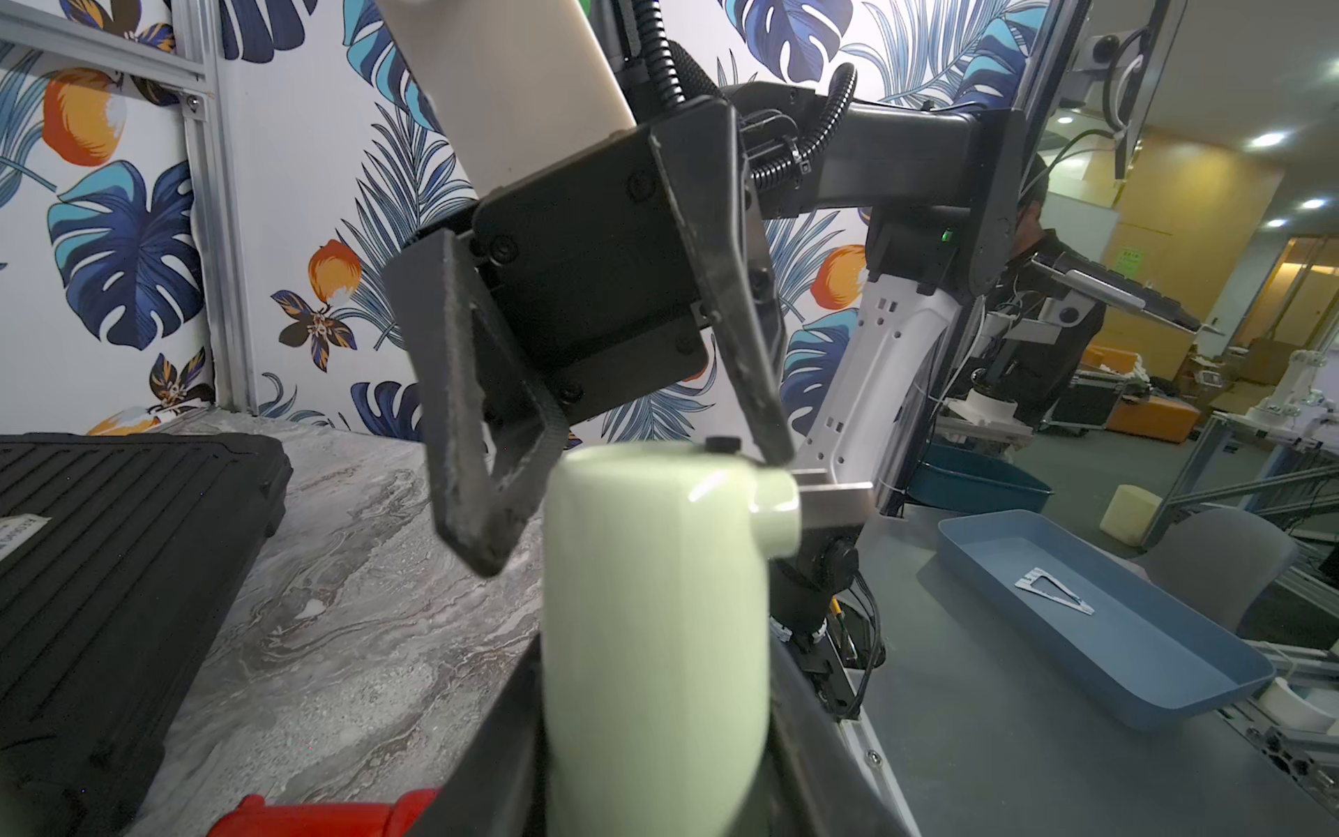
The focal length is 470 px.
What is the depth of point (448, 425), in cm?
8.5
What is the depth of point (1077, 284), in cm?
60.3
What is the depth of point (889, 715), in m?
0.42
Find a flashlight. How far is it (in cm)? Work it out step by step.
Location: (652, 616)
Edge pixels: (541, 637), (769, 643)
Span in the image = √((769 - 541)² + (643 - 637)²) = 228 px
Physical span ≈ 3.4 cm
Distance = focal length · physical span / span in the image = 470 · 3.4 / 228 = 7.0 cm
